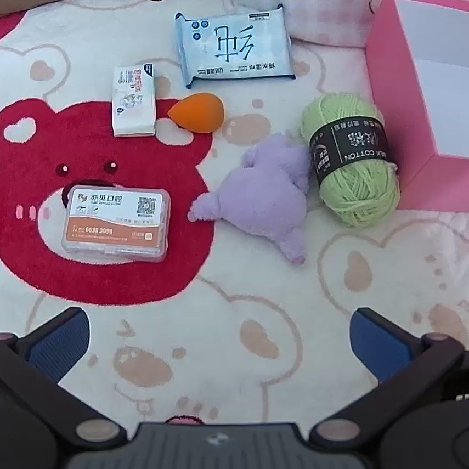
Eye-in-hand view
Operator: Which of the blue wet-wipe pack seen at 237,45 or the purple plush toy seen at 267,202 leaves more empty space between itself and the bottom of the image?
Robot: the blue wet-wipe pack
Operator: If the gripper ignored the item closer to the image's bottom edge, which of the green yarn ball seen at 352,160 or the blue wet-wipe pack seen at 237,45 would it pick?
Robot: the blue wet-wipe pack
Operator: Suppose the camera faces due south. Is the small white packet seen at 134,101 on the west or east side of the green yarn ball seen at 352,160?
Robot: east
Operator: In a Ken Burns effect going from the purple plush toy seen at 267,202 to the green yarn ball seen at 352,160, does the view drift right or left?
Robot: right
